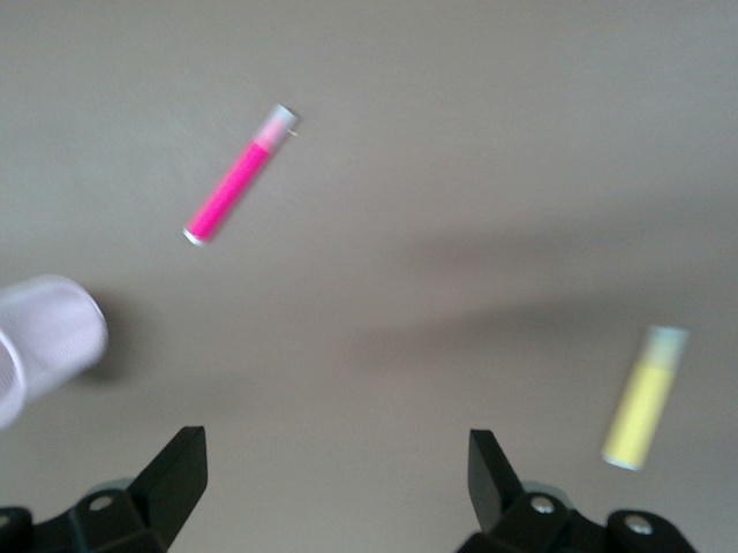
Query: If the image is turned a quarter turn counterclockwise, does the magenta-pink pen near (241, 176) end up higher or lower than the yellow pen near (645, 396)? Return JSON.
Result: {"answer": "lower"}
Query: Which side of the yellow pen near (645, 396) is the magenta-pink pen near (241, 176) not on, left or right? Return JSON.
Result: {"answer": "right"}
